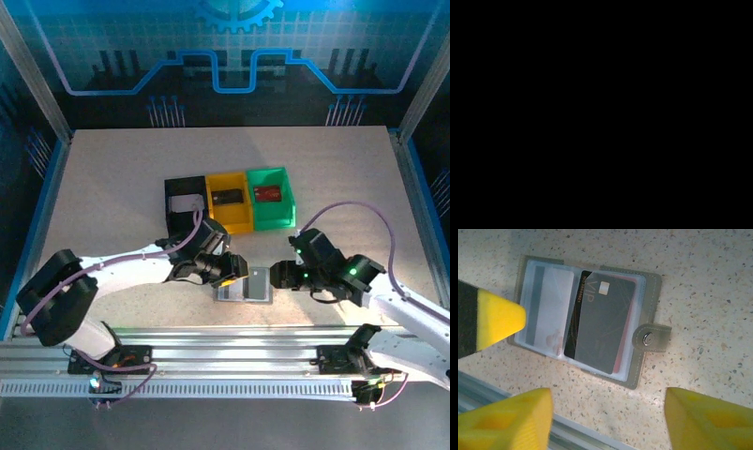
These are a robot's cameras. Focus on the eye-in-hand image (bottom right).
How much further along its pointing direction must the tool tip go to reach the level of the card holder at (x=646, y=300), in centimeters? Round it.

10 cm.

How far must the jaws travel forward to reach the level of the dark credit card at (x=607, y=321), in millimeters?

108 mm.

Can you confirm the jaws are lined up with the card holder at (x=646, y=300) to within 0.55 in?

No.

